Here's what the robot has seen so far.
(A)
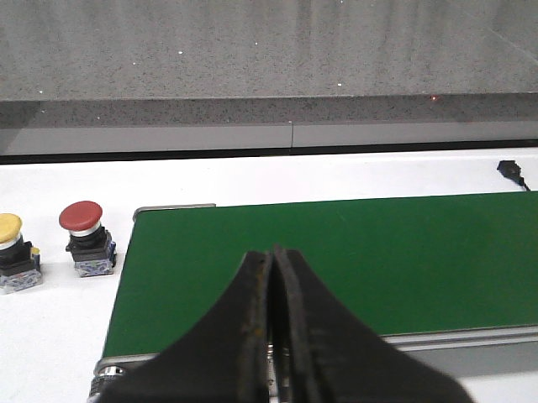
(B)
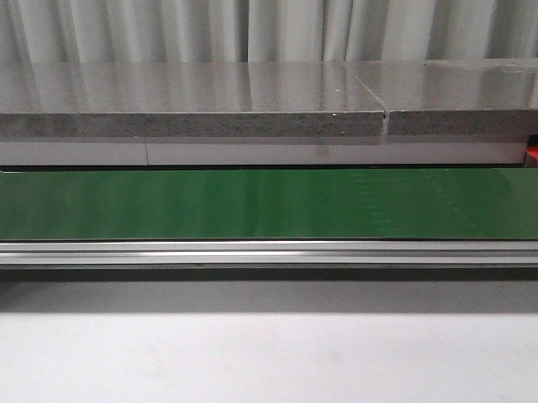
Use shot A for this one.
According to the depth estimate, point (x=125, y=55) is 0.637 m from the camera.
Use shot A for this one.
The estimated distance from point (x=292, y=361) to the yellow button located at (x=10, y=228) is 0.391 m.
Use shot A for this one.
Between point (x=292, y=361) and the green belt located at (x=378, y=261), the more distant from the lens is the green belt located at (x=378, y=261).
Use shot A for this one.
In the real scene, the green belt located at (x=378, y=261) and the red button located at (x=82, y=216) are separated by 0.274 m, point to point.
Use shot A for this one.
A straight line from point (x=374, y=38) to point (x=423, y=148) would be 0.224 m long.
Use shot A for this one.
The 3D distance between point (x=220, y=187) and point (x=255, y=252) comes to 0.433 m.
